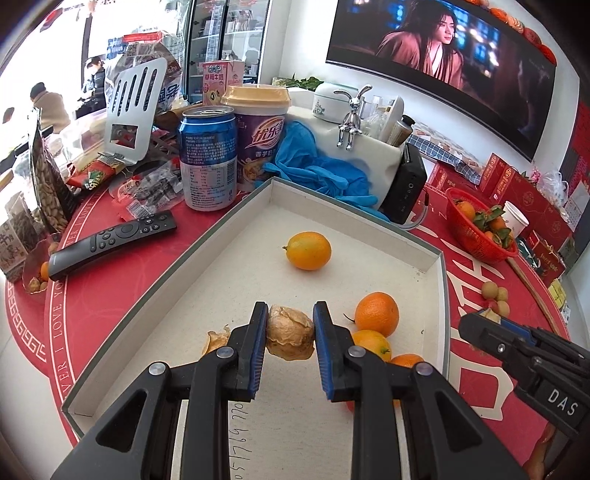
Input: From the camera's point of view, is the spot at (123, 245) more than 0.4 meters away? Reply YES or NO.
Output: NO.
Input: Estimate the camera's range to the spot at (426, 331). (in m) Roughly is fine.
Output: Depth: 0.17 meters.
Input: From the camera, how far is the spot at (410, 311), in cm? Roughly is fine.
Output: Depth: 19 centimeters.
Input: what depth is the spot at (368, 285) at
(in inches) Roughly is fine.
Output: Around 8 inches.
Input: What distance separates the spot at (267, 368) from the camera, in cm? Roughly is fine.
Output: It's 14 centimeters away.
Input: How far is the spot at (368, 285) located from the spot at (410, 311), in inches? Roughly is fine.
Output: The distance is about 2 inches.
